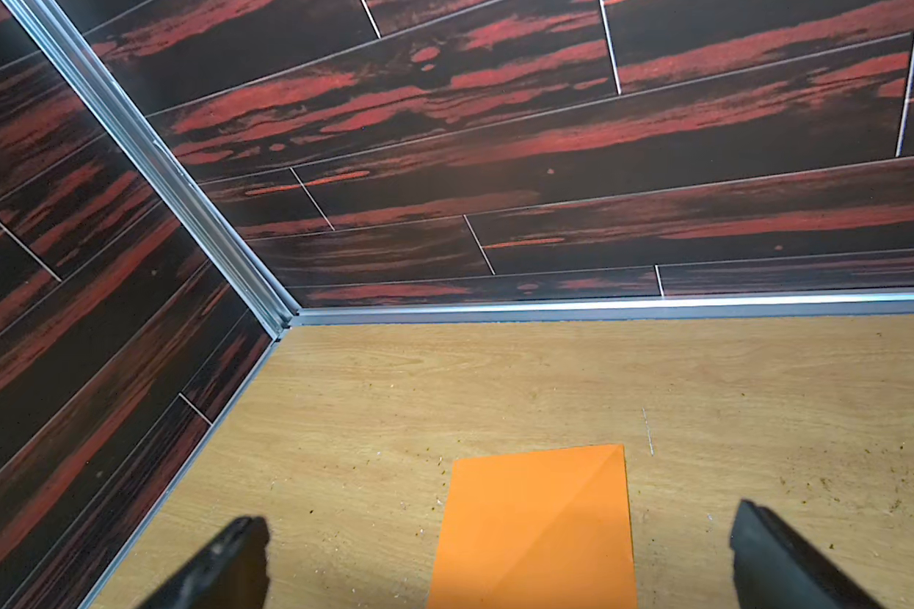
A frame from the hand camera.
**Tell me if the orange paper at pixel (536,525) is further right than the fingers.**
Yes.

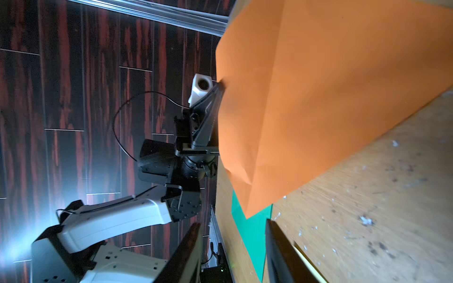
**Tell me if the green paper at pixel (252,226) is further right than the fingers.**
Yes.

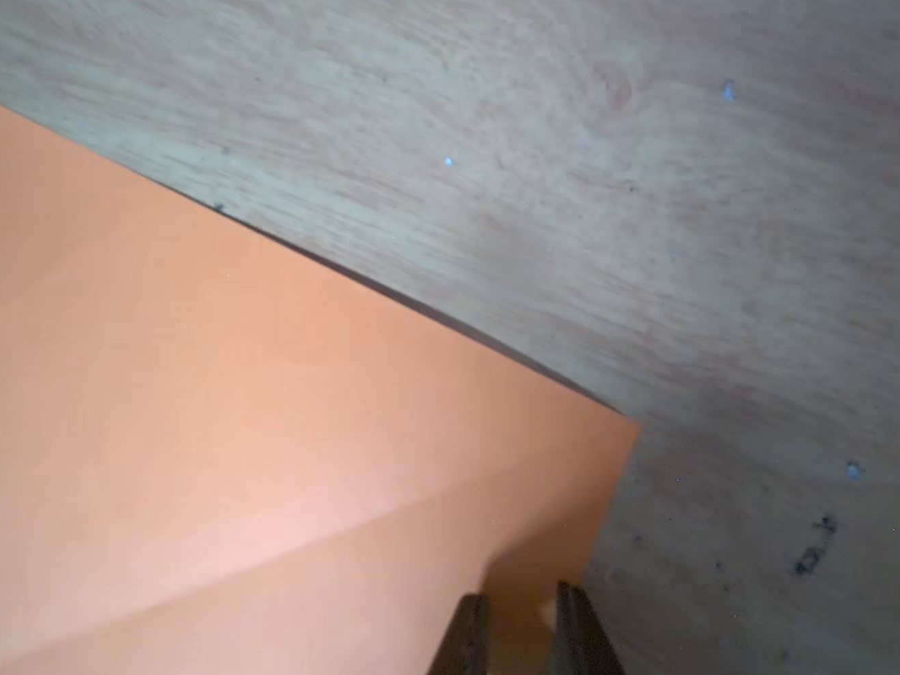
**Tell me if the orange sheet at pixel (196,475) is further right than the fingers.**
No.

